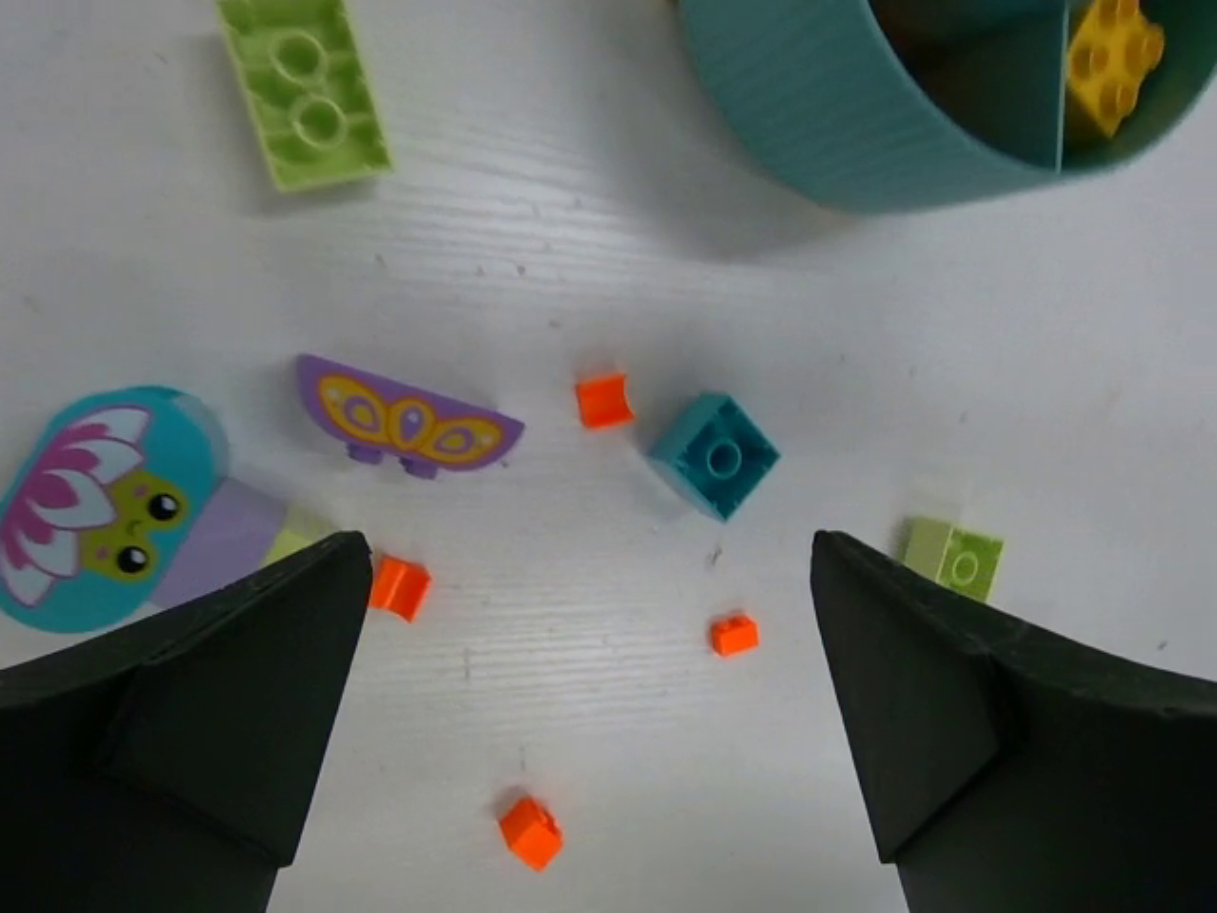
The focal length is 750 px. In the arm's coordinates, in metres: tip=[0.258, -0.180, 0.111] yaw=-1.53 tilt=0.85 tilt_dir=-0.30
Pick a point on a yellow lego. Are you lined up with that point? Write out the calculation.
Yellow lego: at (1117, 46)
Spot straight below the gripper: (485, 486)
Gap right in the picture ≈ 0.168 m
Gap up in the picture ≈ 0.129 m
Picture right, in the arm's axes = (cos(yaw), sin(yaw)) = (cos(-1.53), sin(-1.53)) = (0.041, -0.999)
Picture up, in the arm's axes = (-sin(yaw), cos(yaw)) = (0.999, 0.041)
Move = gap right · picture right + gap up · picture up = 0.168 · (0.041, -0.999) + 0.129 · (0.999, 0.041) = (0.136, -0.163) m
Target = tip + move = (0.258, -0.180) + (0.136, -0.163) = (0.394, -0.343) m
Distance to move = √(0.136² + (-0.163)²) = 0.212 m
Lined up (within 0.02 m)? 0.212 ≥ 0.02, so no
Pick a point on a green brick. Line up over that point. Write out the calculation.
Green brick: at (293, 48)
Spot straight below the gripper: (485, 486)
Gap right in the picture ≈ -0.052 m
Gap up in the picture ≈ 0.121 m
Picture right, in the arm's axes = (cos(yaw), sin(yaw)) = (cos(-1.53), sin(-1.53)) = (0.041, -0.999)
Picture up, in the arm's axes = (-sin(yaw), cos(yaw)) = (0.999, 0.041)
Move = gap right · picture right + gap up · picture up = -0.052 · (0.041, -0.999) + 0.121 · (0.999, 0.041) = (0.119, 0.057) m
Target = tip + move = (0.258, -0.180) + (0.119, 0.057) = (0.377, -0.123) m
Distance to move = √(0.119² + 0.057²) = 0.132 m
Already lined up (within 0.02 m)? 0.132 ≥ 0.02, so no
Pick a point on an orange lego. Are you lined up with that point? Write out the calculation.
Orange lego: at (529, 828)
Spot straight below the gripper: (485, 486)
Gap right in the picture ≈ 0.010 m
Gap up in the picture ≈ -0.118 m
Picture right, in the arm's axes = (cos(yaw), sin(yaw)) = (cos(-1.53), sin(-1.53)) = (0.041, -0.999)
Picture up, in the arm's axes = (-sin(yaw), cos(yaw)) = (0.999, 0.041)
Move = gap right · picture right + gap up · picture up = 0.010 · (0.041, -0.999) + (-0.118) · (0.999, 0.041) = (-0.117, -0.015) m
Target = tip + move = (0.258, -0.180) + (-0.117, -0.015) = (0.141, -0.195) m
Distance to move = √((-0.117)² + (-0.015)²) = 0.118 m
Lined up (within 0.02 m)? 0.118 ≥ 0.02, so no
